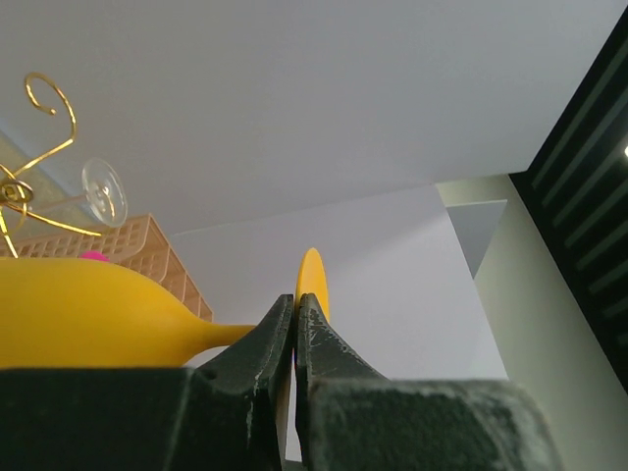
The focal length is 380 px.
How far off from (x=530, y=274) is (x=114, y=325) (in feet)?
8.274

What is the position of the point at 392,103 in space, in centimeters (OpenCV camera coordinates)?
(16.2, -29.7, 83.5)

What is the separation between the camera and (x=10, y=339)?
0.142 m

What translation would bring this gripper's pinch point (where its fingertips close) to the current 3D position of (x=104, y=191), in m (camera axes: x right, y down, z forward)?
(-0.202, -0.071, 0.222)

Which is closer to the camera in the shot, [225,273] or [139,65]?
[139,65]

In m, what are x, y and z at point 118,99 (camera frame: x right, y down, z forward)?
(-0.381, -0.264, 0.717)

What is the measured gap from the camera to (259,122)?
819mm

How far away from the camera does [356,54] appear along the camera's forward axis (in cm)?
72.2

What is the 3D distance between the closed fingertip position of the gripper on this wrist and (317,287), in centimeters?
2.9

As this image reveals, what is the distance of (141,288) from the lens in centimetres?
17.1

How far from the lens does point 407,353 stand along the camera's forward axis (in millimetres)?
898

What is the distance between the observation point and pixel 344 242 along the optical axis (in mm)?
1045

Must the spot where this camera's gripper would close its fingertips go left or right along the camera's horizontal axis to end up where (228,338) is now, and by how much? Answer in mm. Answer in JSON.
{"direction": "left", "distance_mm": 32}

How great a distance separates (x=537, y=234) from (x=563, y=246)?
174mm

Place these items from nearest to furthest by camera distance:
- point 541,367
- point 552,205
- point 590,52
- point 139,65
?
point 139,65, point 590,52, point 541,367, point 552,205

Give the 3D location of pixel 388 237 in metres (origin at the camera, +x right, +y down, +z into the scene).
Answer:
(0.188, -0.003, 1.040)

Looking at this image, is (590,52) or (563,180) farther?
(563,180)

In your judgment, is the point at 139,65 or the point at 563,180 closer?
the point at 139,65

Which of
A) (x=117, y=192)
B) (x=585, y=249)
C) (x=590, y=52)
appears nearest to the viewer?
(x=117, y=192)

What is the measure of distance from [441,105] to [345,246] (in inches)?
16.63

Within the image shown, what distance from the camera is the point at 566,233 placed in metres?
2.251

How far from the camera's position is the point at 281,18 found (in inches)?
25.23

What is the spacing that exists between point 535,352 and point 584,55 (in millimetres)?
1700

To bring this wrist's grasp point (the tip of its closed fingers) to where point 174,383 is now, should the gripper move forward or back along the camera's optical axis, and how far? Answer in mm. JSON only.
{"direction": "back", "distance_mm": 115}

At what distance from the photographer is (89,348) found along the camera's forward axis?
0.491ft

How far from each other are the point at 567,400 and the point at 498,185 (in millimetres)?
1378

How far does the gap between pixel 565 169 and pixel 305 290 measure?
253.7 centimetres
